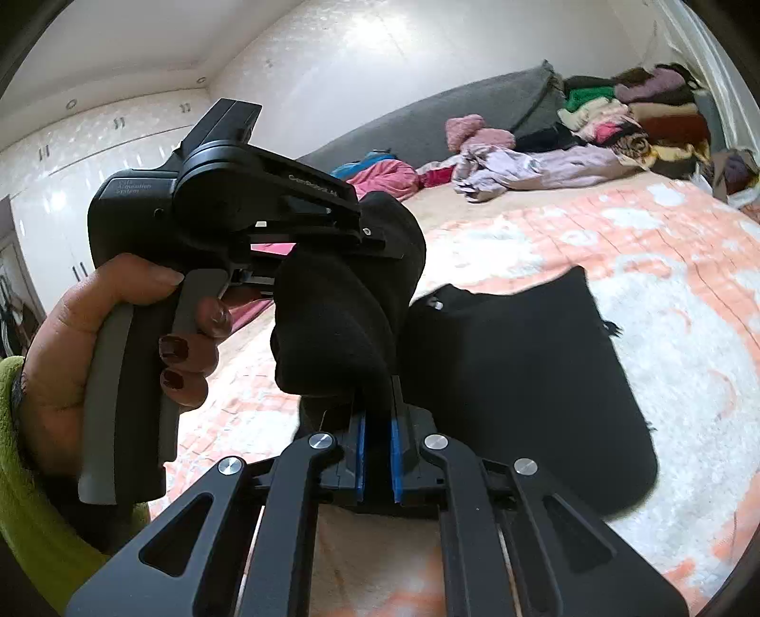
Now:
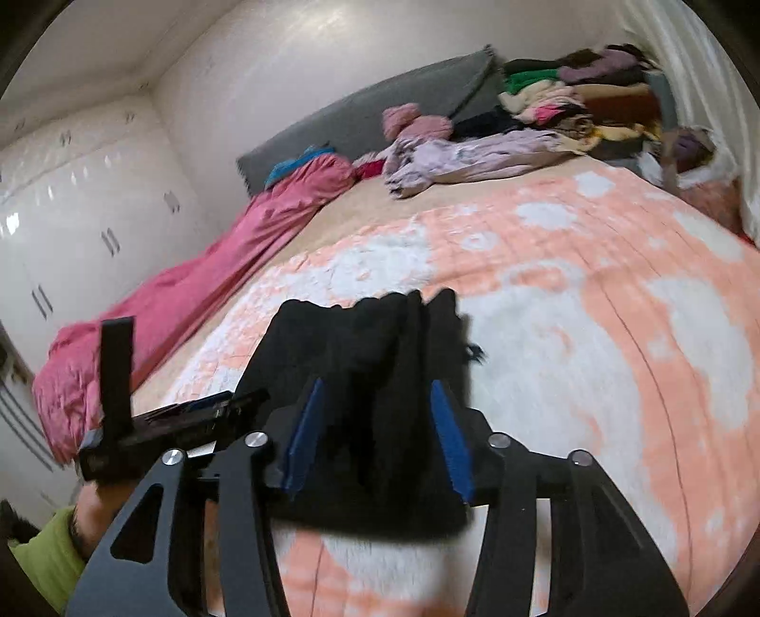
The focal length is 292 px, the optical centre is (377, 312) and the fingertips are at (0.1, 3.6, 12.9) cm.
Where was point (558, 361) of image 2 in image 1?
[684, 334]
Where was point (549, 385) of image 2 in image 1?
[683, 353]
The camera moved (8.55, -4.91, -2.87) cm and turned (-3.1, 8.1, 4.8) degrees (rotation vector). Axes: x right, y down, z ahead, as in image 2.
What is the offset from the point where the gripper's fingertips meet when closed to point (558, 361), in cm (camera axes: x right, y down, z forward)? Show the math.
In image 1: (684, 334)
Lens distortion: too large to triangulate
Depth ≈ 19.5 cm
Right of the camera ≈ 14.2 cm
Down from the camera ≈ 3.9 cm
Offset = (right, down, depth) - fingertips = (14.2, 3.9, 19.5) - (0.1, 3.6, 12.9) = (14.1, 0.3, 6.6) cm
If I closed now, would that point be between the fingertips? no
